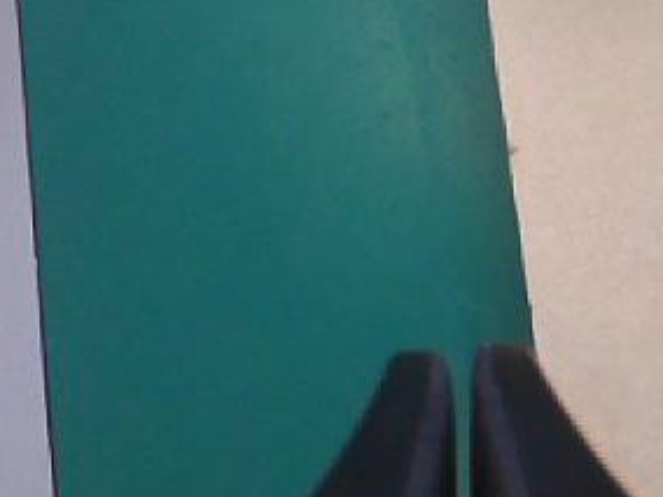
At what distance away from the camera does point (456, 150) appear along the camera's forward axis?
1.368ft

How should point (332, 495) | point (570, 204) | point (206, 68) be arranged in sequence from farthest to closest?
1. point (206, 68)
2. point (570, 204)
3. point (332, 495)

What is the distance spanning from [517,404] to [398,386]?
12mm

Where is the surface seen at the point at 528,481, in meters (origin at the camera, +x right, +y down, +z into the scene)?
(0.015, 0.018, 0.090)

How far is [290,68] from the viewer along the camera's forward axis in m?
0.47

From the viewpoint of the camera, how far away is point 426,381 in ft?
0.35

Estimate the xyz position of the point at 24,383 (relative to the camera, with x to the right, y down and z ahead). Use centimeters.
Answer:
(-44.4, 19.3, 178.2)

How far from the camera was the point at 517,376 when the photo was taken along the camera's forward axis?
10.8 cm

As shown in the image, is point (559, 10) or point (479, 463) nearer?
point (479, 463)

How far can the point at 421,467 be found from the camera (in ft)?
0.30

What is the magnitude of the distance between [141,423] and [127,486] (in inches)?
0.94

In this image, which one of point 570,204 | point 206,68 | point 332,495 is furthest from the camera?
point 206,68

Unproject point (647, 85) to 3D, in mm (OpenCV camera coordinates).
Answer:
(100, -51, 355)

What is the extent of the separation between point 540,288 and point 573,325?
0.58 inches

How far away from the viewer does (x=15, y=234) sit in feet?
6.09

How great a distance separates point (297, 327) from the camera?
441mm

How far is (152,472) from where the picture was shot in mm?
467

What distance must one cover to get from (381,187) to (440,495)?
342mm

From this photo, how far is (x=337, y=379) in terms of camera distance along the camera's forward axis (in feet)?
1.40

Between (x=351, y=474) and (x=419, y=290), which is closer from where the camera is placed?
(x=351, y=474)

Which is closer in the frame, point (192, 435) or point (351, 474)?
point (351, 474)

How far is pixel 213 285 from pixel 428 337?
0.10m
